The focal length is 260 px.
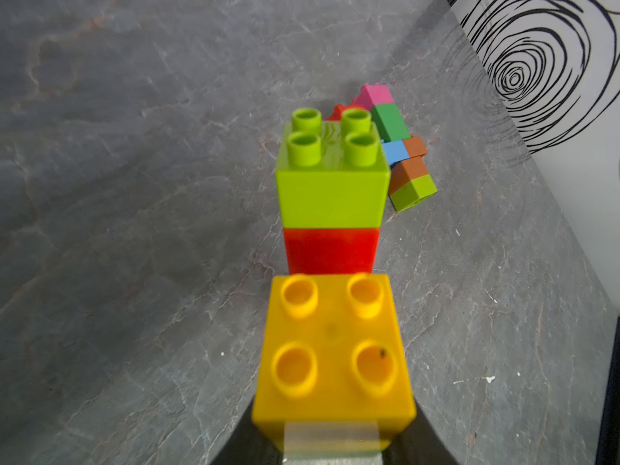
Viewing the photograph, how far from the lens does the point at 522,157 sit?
0.45 metres

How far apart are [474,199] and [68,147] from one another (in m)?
0.41

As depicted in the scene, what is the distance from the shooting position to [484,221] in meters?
0.34

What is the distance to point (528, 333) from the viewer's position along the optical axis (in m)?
0.31

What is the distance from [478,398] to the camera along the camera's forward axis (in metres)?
0.24

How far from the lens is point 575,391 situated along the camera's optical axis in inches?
12.56

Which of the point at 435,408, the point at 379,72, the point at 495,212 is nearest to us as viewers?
the point at 435,408

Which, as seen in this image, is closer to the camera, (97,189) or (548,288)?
(97,189)

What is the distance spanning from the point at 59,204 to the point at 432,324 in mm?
288

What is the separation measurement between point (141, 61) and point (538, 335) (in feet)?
1.63

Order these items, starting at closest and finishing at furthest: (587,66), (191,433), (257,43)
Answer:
1. (191,433)
2. (257,43)
3. (587,66)

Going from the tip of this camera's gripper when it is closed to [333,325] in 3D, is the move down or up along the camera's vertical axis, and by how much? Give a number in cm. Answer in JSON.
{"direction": "up", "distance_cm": 3.0}

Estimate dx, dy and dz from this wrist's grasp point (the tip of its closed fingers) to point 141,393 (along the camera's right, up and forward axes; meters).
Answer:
(-0.095, -0.028, 0.048)

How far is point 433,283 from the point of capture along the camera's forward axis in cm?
26.0

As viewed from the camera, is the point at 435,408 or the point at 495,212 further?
the point at 495,212

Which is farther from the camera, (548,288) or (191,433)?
(548,288)

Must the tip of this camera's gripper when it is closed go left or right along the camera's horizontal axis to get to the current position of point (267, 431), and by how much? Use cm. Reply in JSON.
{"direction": "left", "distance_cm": 1.7}

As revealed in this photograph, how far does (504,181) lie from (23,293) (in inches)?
20.84

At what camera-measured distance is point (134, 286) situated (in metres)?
0.15

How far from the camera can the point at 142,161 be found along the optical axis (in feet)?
0.58

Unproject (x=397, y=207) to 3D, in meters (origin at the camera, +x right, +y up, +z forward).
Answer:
(0.091, 0.024, 0.262)

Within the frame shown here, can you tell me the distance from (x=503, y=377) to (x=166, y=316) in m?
0.33

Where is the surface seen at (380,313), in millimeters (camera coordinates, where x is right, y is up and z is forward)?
(17, -18, 62)

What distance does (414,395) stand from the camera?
0.699 feet

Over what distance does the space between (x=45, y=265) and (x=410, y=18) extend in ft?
1.70

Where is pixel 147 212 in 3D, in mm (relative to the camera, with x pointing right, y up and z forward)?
(-99, 11, 169)

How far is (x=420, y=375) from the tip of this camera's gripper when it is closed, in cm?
16.8
